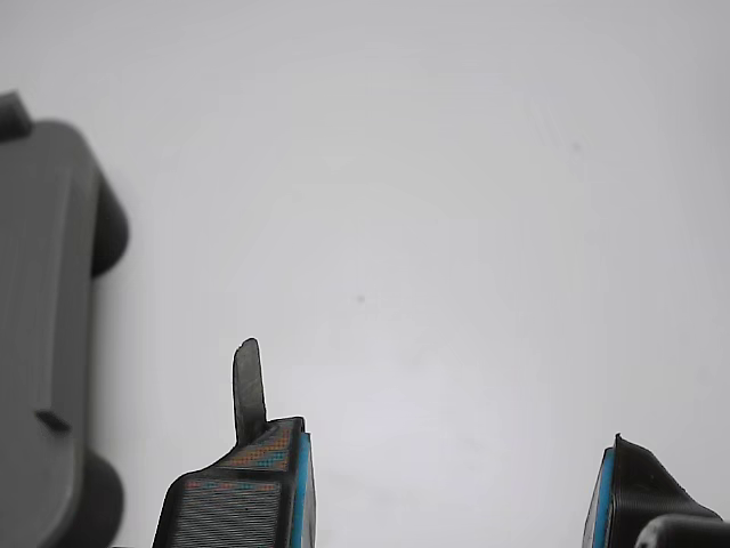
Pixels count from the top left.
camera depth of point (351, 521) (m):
0.275
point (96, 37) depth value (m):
0.383
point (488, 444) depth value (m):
0.286
